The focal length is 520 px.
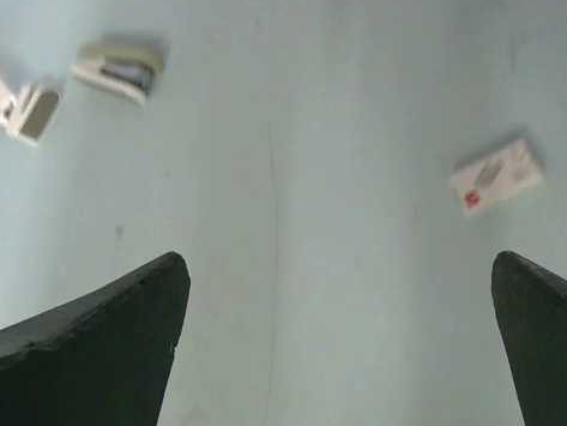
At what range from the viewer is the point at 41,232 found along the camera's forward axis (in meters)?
0.55

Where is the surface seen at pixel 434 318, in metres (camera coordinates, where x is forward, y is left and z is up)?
(0.339, -0.101, -0.071)

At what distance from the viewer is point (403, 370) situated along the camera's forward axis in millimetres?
340

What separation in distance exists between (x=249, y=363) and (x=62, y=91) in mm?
385

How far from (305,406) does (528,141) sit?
24.2cm

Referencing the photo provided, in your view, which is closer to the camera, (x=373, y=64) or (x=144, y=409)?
(x=144, y=409)

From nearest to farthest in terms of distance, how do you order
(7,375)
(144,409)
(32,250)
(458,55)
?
(7,375)
(144,409)
(458,55)
(32,250)

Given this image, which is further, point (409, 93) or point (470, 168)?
point (409, 93)

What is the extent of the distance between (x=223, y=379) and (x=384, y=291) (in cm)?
14.3

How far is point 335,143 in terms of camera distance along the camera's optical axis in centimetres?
41.1

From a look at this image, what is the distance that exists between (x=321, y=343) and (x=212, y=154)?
0.20 metres

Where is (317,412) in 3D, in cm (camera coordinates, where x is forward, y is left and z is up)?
(36.2, -2.4, -13.8)

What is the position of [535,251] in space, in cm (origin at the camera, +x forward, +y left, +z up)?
(31.8, -16.3, -2.5)

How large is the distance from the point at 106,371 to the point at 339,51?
0.38m

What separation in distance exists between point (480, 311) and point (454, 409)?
64 millimetres

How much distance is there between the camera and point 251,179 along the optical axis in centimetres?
44.2

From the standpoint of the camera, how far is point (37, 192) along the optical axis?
56.9 centimetres

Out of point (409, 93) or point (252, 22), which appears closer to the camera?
point (409, 93)

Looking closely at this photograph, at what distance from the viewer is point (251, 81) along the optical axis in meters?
0.47

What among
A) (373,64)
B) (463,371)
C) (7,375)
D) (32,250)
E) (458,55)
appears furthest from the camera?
(32,250)

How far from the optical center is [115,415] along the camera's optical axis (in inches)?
4.24

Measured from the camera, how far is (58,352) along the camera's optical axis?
8.8 cm

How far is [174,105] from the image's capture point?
1.667 feet
